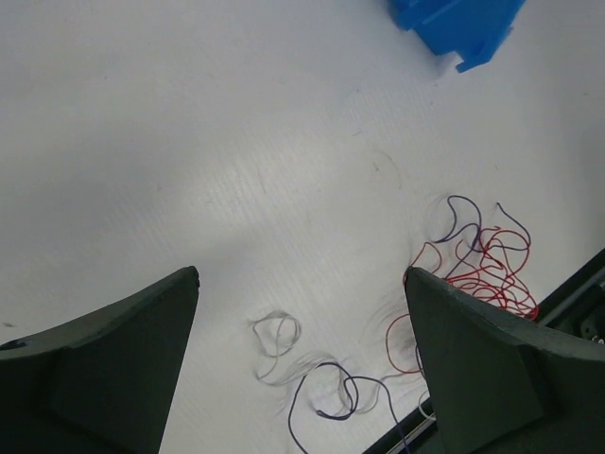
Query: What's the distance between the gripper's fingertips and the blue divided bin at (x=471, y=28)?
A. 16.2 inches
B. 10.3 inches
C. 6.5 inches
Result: B
